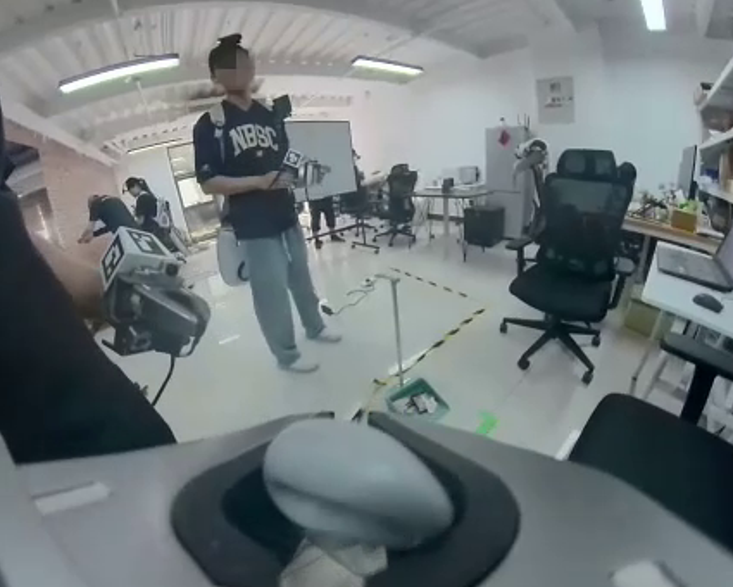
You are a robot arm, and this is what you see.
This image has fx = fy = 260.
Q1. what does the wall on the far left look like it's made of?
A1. reddish brick

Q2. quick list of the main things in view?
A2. people, office chairs, desks, laptop, whiteboard, fridge, green bin

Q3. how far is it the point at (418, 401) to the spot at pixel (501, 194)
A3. 10.5 ft.

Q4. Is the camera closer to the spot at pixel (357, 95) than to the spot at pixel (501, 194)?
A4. No.

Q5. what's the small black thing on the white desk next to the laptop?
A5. It's a computer mouse.

